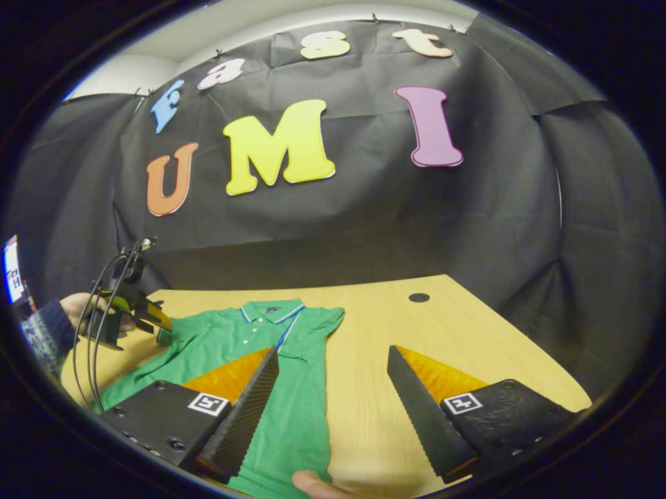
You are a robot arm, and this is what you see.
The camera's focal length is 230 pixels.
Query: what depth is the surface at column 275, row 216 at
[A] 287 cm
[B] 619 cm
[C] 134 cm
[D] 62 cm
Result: D
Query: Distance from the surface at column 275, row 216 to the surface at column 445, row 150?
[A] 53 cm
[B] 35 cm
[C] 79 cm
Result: A
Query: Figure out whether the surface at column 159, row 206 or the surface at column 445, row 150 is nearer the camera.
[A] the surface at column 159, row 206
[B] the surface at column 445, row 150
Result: B
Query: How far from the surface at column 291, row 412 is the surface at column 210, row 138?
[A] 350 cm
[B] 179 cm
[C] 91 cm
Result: C
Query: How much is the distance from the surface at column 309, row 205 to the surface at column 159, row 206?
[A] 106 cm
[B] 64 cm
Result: B
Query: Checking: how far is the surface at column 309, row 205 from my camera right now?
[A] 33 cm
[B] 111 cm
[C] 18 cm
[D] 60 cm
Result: D
